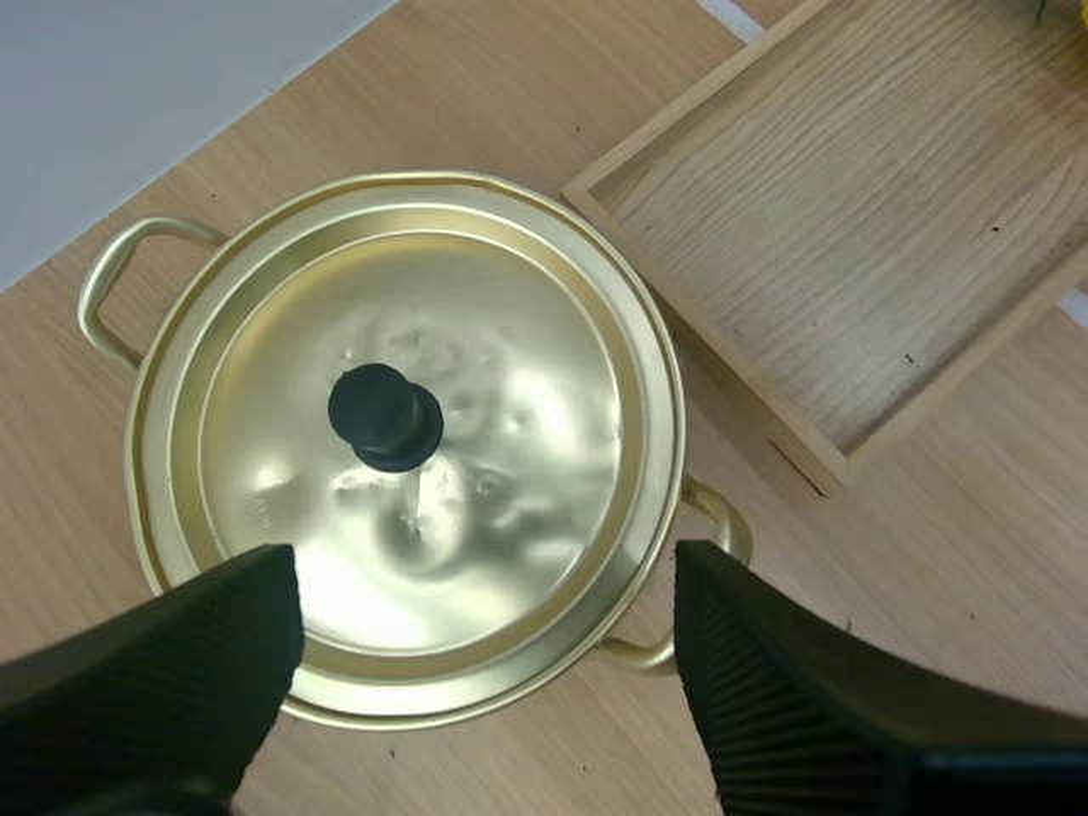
length estimate for the black knob located at (x=386, y=417) ... 0.035 m
object width the black knob located at (x=386, y=417) ... 0.024 m
depth of the black knob located at (x=386, y=417) ... 0.174 m
